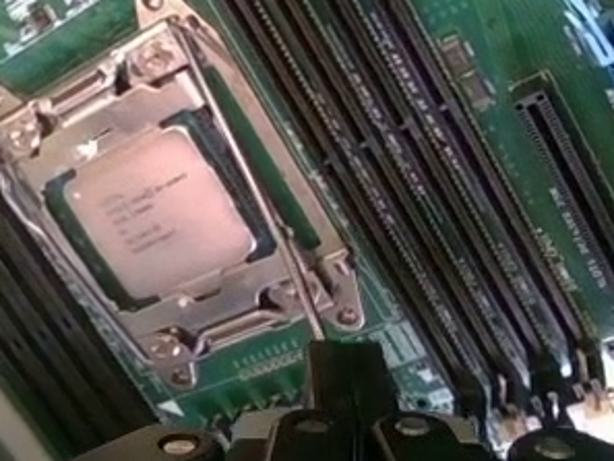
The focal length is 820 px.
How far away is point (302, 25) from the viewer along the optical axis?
0.18 meters

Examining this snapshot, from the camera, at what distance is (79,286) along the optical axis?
9.15 inches

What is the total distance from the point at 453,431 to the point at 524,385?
96 mm

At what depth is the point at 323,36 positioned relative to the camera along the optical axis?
0.18 metres

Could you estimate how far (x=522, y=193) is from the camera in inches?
7.45

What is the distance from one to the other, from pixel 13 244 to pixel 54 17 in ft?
0.22

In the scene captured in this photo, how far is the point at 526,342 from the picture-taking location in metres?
0.20

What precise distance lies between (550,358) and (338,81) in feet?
0.28

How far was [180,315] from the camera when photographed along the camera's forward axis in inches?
8.68

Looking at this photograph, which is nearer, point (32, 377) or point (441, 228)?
point (441, 228)

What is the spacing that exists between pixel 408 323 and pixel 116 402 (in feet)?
0.30

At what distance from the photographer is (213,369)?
23.4 centimetres

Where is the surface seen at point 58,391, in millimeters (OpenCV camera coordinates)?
(-74, 48, 247)

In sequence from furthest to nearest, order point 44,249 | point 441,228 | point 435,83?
point 44,249, point 441,228, point 435,83

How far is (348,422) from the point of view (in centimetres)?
11.6

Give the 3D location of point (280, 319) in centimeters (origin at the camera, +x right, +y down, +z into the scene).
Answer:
(-0.7, 2.3, 21.4)

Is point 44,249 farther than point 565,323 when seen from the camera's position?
Yes

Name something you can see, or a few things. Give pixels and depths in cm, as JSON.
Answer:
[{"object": "silver cpu cover", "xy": [58, 129], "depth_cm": 20.4}, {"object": "thin metal lever", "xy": [249, 174], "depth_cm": 19.7}]
